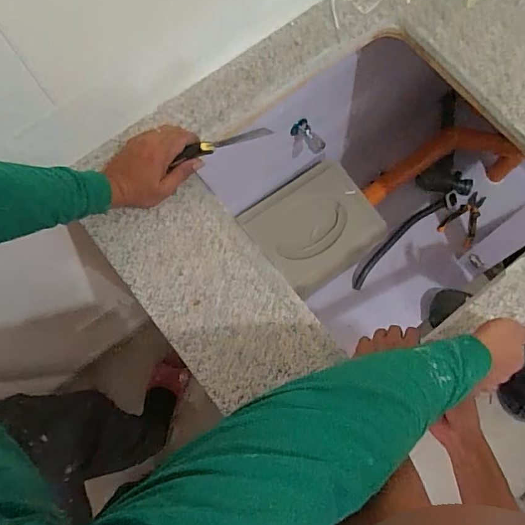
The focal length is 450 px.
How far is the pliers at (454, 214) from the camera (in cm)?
143.5
